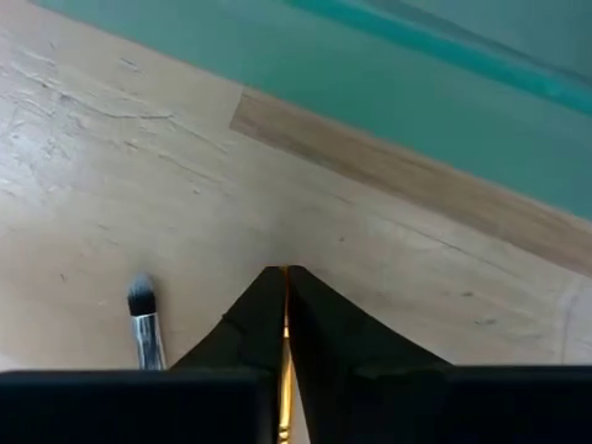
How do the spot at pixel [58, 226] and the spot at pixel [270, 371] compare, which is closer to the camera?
The spot at pixel [270, 371].
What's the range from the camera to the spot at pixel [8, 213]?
0.110 m.
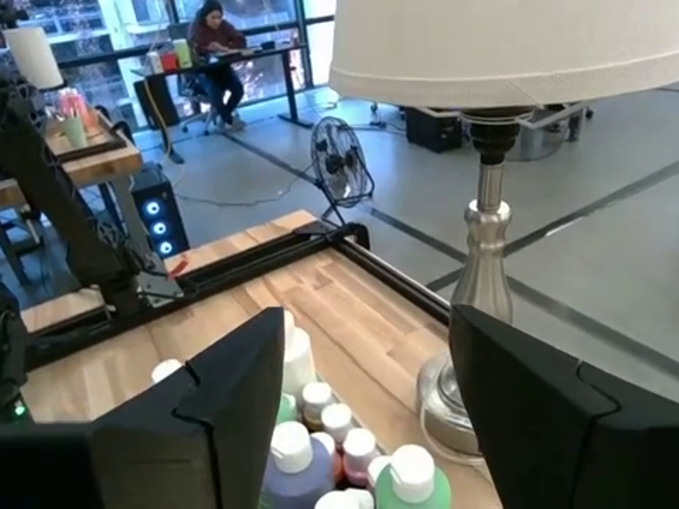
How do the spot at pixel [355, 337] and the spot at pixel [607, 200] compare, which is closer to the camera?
The spot at pixel [355, 337].
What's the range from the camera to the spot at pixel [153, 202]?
2.329 m.
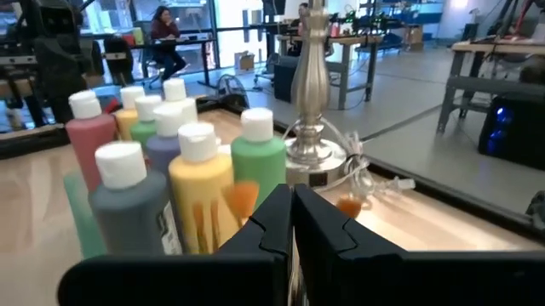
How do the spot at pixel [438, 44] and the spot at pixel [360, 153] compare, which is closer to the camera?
The spot at pixel [360, 153].
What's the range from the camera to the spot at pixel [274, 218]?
0.075 m.
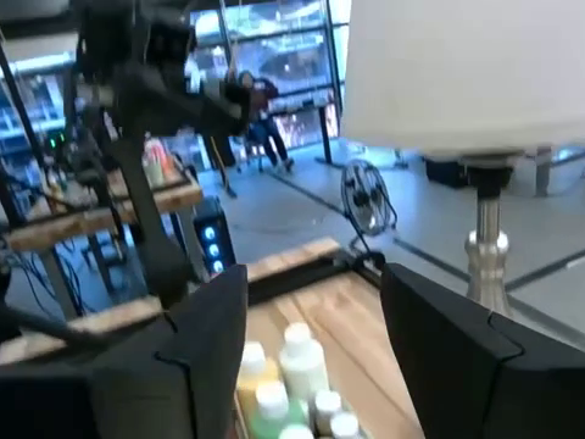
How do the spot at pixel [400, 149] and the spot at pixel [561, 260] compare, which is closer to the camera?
The spot at pixel [400, 149].
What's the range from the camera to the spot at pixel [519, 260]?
2.362 m.
